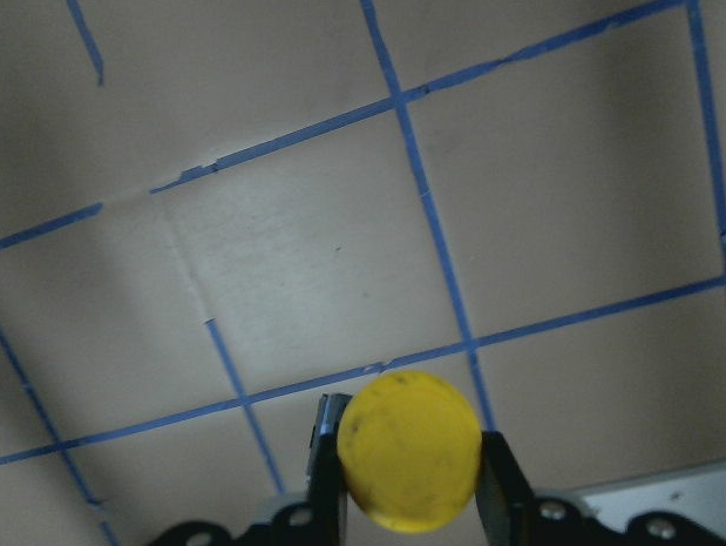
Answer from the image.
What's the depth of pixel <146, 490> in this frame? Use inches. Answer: 25.7 inches
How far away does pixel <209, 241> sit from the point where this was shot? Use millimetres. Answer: 538 millimetres
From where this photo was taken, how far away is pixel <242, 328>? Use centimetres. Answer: 56.5 centimetres
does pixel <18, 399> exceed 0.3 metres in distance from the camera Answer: Yes
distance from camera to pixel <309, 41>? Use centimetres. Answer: 46.5 centimetres
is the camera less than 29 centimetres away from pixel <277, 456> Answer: No
